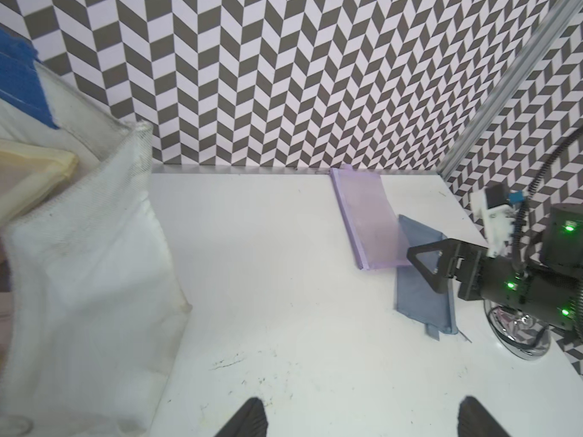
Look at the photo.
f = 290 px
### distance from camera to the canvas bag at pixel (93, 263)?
It's 16.6 cm away.

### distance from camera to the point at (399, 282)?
It's 46.7 cm away.

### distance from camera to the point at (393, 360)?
It's 38.3 cm away.

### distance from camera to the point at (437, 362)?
It's 39.5 cm away.

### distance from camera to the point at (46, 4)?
It's 33.8 cm away.

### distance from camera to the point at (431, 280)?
It's 34.4 cm away.

